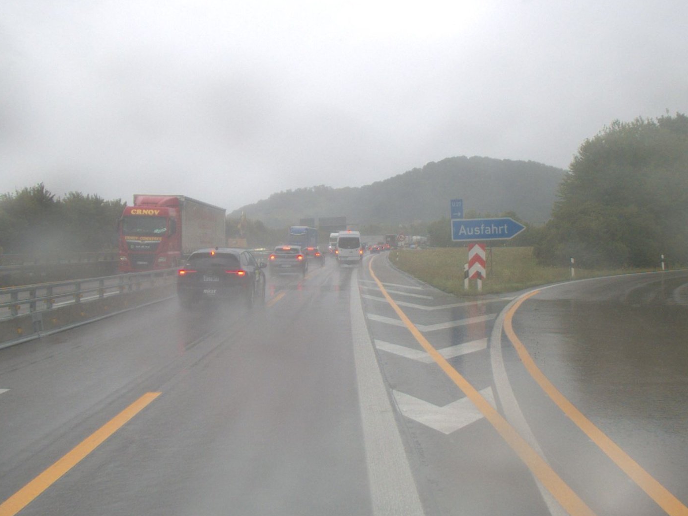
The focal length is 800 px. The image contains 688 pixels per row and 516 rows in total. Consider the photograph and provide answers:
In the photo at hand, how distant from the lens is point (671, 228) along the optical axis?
63.3 meters

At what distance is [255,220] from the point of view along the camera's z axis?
1781 cm

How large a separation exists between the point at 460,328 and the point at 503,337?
1538 mm

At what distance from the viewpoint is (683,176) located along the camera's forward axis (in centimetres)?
6532

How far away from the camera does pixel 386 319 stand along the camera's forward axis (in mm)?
28721

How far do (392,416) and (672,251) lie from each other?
60.1 meters

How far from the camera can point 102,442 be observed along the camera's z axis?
6.24 m

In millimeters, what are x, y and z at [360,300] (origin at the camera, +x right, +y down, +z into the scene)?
(478, 1185, 23370)

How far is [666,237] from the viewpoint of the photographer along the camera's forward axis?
6198 centimetres

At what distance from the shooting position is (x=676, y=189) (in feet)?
212

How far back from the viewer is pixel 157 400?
25.9 ft

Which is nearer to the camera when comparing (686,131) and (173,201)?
(173,201)

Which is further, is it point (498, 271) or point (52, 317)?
point (498, 271)

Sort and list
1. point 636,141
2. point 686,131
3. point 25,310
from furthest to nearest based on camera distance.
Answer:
1. point 686,131
2. point 636,141
3. point 25,310

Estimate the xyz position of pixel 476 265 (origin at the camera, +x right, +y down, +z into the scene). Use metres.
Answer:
(4.75, 0.26, 28.51)

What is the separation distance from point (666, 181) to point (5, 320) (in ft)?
196

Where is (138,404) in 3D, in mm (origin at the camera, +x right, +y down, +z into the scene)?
(-1991, 1354, 7780)

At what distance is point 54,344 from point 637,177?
5843cm

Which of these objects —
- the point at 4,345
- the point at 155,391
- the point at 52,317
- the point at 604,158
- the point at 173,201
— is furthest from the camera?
the point at 604,158

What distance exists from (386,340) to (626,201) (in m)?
40.9

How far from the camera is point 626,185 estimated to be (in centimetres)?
6416

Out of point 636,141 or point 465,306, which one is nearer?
point 465,306

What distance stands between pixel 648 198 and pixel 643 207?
54.7 inches
